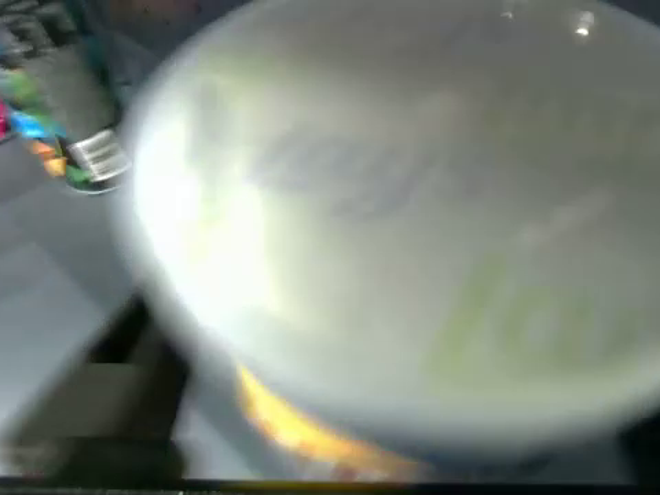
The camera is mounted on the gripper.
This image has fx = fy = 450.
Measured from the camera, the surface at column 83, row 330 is 27.6 centimetres away.
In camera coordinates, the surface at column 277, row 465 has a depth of 22.5 centimetres.
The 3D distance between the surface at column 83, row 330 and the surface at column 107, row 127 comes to 13.7 centimetres.
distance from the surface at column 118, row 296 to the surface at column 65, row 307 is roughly 3.2 centimetres
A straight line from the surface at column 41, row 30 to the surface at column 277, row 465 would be 26.6 centimetres long.
